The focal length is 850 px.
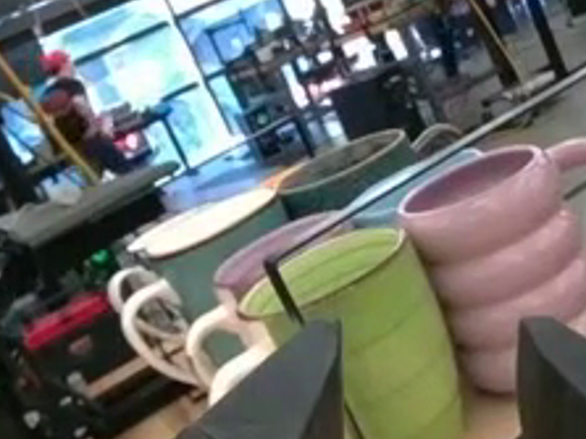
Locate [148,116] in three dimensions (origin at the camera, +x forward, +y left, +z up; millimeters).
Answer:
(4977, 823, 595)

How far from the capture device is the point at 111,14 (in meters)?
5.145

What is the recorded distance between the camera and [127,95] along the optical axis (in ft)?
16.972

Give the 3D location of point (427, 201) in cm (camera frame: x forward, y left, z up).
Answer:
(44.2, -7.1, 1.0)

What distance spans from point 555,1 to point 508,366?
189.19 inches

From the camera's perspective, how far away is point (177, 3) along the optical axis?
17.025 ft

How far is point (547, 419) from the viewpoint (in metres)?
0.091

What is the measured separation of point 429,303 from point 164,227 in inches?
10.49

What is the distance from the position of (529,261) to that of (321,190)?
0.642 ft

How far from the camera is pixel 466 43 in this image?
4.790 m

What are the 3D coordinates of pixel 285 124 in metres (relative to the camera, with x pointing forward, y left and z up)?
(5.039, 0.036, 0.561)

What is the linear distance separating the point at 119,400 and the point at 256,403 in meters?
0.741

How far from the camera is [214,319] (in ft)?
1.598

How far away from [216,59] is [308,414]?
526.1 cm

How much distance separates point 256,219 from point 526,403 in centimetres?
44.5

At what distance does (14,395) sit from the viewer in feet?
2.411

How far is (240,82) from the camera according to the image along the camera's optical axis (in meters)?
5.055

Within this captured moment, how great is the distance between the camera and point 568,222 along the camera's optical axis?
0.398 m
